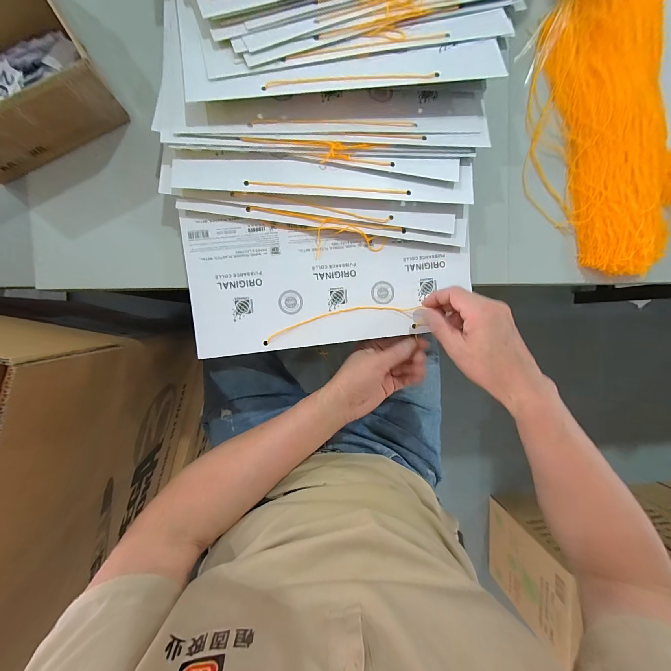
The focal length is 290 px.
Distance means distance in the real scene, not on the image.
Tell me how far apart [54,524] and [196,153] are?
1.478 feet

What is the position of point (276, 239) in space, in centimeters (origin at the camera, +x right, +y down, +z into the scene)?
(-6.8, -11.0, 33.6)

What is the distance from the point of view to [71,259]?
339mm

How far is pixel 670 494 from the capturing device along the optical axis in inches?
43.38

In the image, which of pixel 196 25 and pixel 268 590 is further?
pixel 196 25

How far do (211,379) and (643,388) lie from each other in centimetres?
176.4

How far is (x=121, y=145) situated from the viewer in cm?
33.2

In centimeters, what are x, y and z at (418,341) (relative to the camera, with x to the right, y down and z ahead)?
(10.2, 0.8, 35.8)

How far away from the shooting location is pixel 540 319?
53.79 inches

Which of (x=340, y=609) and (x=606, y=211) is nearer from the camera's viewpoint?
(x=340, y=609)

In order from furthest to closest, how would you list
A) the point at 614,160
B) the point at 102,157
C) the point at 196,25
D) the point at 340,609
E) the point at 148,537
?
the point at 614,160
the point at 102,157
the point at 196,25
the point at 148,537
the point at 340,609

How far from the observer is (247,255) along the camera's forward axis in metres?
0.334

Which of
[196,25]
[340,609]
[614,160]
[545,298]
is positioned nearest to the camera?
[340,609]

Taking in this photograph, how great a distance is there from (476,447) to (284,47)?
4.429 feet

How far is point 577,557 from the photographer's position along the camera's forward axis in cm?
27.2

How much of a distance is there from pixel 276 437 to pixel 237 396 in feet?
0.582

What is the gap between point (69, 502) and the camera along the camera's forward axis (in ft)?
1.161

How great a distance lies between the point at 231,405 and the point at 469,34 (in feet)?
1.844

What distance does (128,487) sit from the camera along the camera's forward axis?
50.2cm

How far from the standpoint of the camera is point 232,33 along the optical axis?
28.8 centimetres

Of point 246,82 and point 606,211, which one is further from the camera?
point 606,211

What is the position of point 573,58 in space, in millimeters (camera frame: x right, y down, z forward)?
(303, -353, 372)

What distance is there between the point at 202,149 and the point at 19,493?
1.246ft
